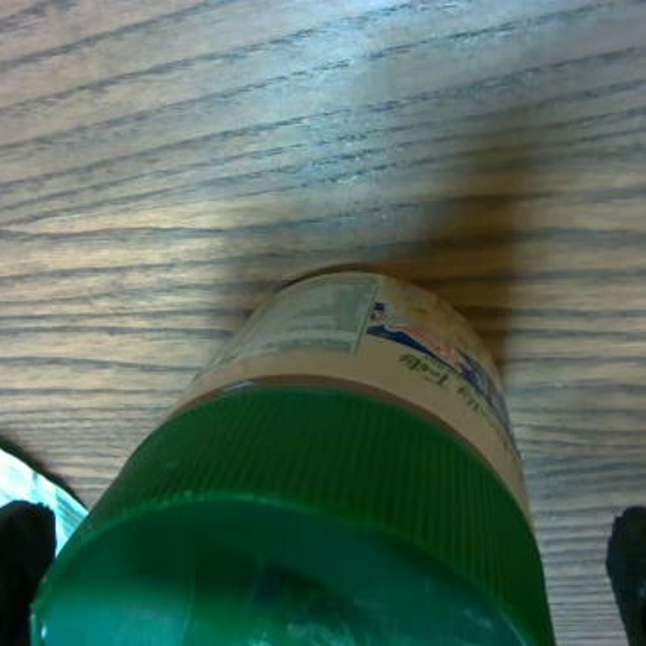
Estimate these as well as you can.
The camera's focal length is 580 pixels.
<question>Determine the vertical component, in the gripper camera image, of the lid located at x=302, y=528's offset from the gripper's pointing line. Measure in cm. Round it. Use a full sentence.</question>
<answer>Viewed through the wrist-mounted camera, the lid located at x=302, y=528 is displaced vertically from the gripper's boresight by 2 centimetres up.</answer>
